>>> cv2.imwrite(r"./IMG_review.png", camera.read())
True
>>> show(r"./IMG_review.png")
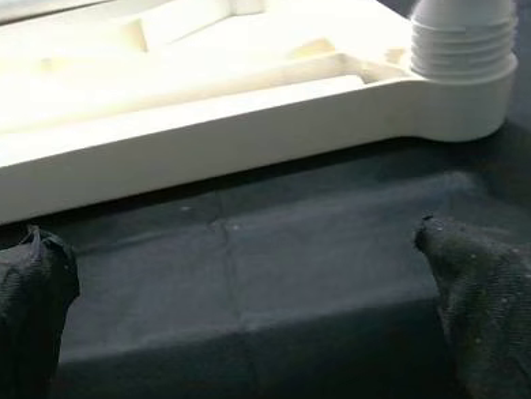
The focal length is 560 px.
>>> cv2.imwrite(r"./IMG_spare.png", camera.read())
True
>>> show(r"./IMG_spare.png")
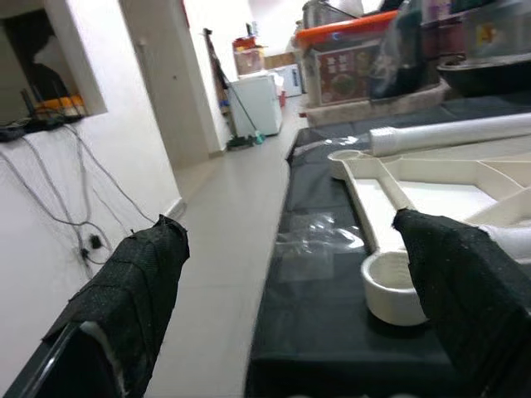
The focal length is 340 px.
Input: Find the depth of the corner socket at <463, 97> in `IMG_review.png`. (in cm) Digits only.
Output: 25.5
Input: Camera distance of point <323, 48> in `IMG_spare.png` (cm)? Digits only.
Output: 118.1
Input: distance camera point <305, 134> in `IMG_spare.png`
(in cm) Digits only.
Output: 87.9
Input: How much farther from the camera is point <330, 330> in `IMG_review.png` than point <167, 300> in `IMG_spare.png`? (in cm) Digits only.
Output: 11.0
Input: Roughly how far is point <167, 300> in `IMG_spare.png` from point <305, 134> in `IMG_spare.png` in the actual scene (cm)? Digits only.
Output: 82.6
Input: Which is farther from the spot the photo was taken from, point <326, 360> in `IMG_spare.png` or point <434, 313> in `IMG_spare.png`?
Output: point <326, 360> in `IMG_spare.png`
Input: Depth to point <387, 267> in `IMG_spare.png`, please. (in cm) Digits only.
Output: 27.1
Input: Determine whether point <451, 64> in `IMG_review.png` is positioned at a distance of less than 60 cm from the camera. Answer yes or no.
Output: Yes
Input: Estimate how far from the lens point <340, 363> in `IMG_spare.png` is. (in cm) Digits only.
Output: 22.4
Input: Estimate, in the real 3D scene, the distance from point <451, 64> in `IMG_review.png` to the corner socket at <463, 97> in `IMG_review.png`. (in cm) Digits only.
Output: 1.6
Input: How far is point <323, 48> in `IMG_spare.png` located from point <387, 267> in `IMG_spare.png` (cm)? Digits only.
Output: 108.8
